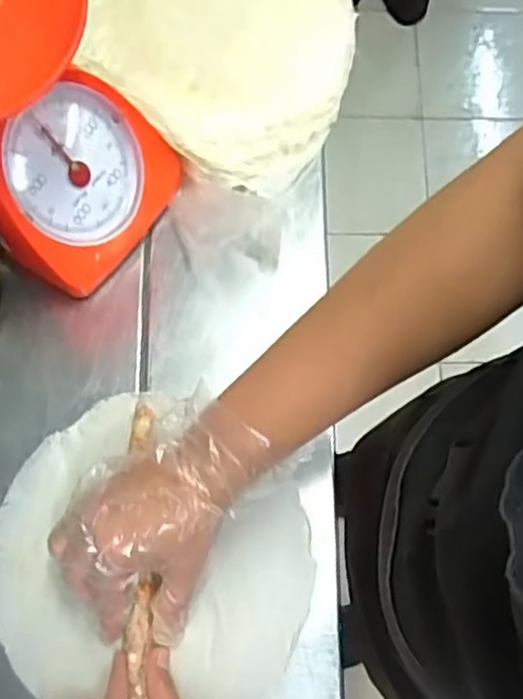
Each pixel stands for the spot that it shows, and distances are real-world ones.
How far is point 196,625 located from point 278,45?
18.62 inches

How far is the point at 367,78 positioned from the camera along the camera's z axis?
5.505 ft

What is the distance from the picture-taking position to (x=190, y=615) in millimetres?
443

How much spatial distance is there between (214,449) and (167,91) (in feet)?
1.02

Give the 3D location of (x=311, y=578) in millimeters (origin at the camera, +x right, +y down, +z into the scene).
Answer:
(37, 169, 463)

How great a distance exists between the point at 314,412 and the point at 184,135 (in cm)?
28.2

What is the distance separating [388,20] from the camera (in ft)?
5.89

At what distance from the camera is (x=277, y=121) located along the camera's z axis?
1.934 feet

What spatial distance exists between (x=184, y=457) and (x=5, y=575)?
0.570 ft

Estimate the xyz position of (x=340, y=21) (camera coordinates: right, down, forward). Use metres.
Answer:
(0.071, -0.270, 0.638)

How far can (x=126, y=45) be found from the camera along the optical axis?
585mm

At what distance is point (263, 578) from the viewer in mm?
461

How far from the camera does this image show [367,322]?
13.99 inches

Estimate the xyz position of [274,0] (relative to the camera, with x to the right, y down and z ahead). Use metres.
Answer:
(0.014, -0.281, 0.630)

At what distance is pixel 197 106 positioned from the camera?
56.5cm

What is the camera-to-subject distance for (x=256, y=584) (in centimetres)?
45.8

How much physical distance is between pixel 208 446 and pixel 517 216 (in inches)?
7.95
